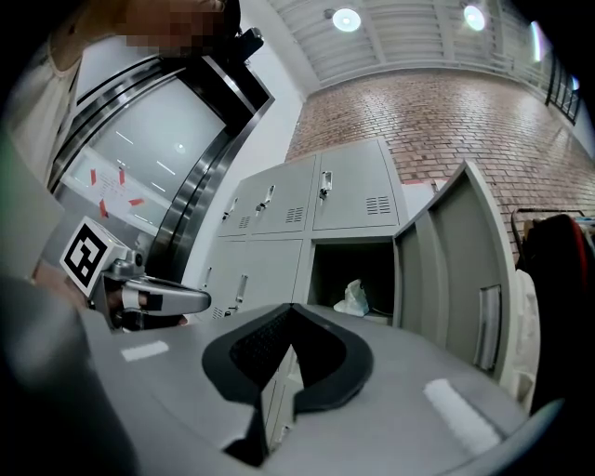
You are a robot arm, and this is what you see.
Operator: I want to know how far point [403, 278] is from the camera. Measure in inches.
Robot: Its depth is about 11.0 inches.
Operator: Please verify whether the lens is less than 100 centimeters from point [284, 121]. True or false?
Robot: false
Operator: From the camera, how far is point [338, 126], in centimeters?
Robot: It's 132.7 centimeters away.
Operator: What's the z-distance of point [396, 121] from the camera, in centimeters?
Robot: 100.6 centimeters or so.
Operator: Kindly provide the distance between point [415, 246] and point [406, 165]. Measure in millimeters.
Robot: About 956 millimeters.
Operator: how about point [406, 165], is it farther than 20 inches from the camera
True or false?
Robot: true
